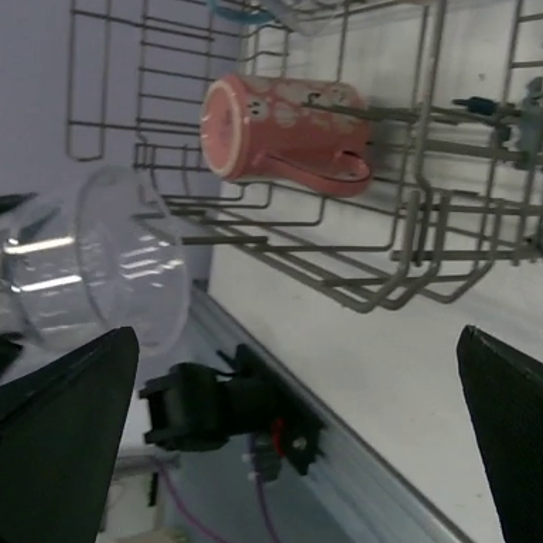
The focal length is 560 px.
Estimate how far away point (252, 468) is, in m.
0.681
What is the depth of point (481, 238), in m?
0.387
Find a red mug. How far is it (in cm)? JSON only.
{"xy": [282, 133], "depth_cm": 42.2}
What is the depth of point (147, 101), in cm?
76.1
